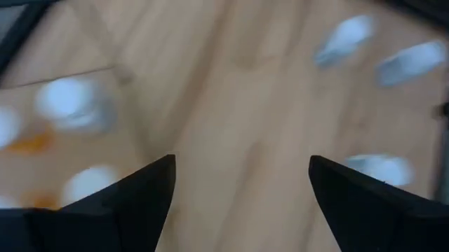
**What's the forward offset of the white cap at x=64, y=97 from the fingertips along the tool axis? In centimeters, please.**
11.6 centimetres

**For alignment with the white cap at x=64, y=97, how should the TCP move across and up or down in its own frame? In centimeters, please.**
left: 16.5 centimetres, then up: 0.9 centimetres

